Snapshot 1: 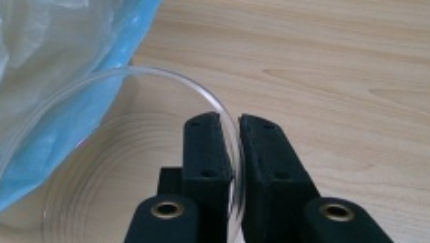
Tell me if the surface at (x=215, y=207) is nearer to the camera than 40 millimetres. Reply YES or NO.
NO.
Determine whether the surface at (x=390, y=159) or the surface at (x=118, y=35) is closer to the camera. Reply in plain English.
The surface at (x=118, y=35) is in front.
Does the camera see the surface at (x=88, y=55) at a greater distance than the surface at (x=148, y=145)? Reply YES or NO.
NO.
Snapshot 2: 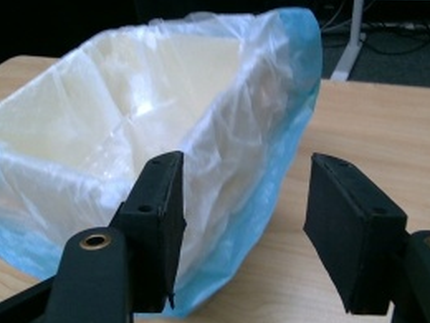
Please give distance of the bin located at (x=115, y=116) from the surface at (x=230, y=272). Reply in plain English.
They're about 180 millimetres apart.
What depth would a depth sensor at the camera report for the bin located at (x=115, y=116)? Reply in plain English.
Close to 311 millimetres.
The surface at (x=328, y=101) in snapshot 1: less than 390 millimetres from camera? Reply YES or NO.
YES.
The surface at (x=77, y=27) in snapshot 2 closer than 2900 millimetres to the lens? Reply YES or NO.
YES.
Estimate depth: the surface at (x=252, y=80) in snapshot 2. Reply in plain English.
Looks like 218 millimetres.
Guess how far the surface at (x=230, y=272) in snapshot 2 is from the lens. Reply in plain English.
It's roughly 194 millimetres from the lens.
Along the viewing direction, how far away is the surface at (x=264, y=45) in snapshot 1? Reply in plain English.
Approximately 316 millimetres.
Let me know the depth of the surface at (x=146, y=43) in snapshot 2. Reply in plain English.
Depth: 294 millimetres.
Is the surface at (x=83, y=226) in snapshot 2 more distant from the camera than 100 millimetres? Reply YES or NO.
YES.
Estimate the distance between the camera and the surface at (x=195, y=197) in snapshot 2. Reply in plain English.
I'd estimate 174 millimetres.
